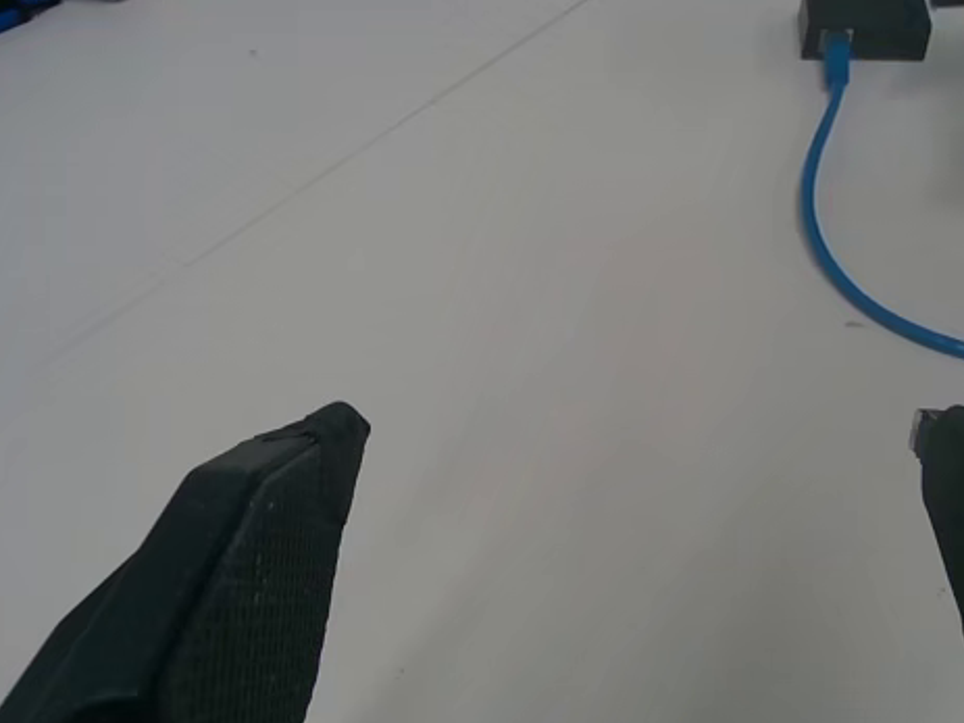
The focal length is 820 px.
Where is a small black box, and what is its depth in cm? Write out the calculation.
Location: (863, 17)
Edges: (798, 21), (929, 21)
Size in the image = 929 - 798 = 131 px
Actual size ≈ 5.2 cm
Depth = focal length × actual size / size in the image = 820 × 5.2 / 131 = 32.5 cm
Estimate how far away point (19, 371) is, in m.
0.275
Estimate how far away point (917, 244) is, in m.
0.273
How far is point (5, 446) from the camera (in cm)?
25.4
